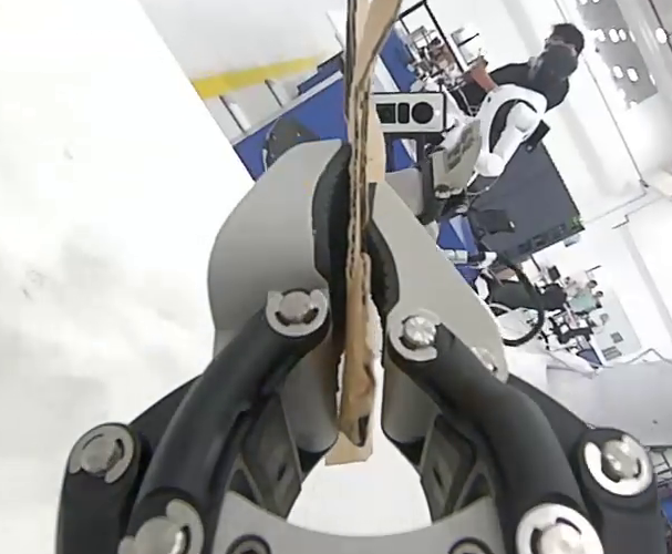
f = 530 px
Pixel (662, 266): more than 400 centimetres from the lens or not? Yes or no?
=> yes
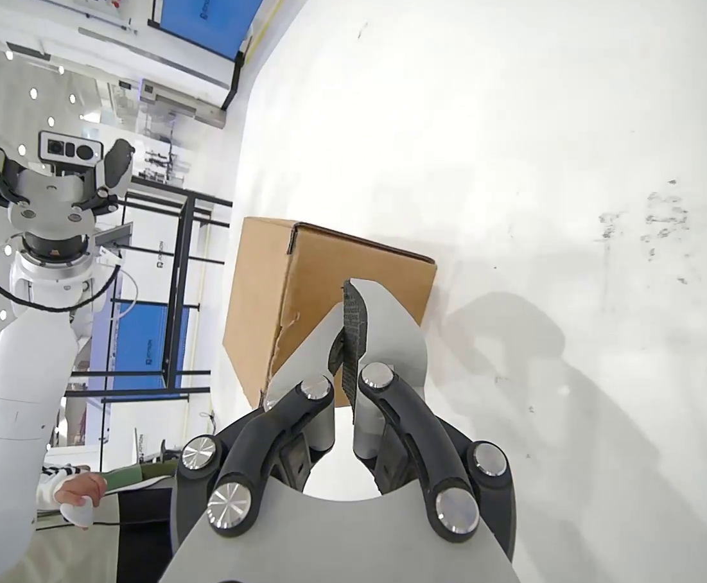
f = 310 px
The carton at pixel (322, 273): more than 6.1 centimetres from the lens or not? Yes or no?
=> yes
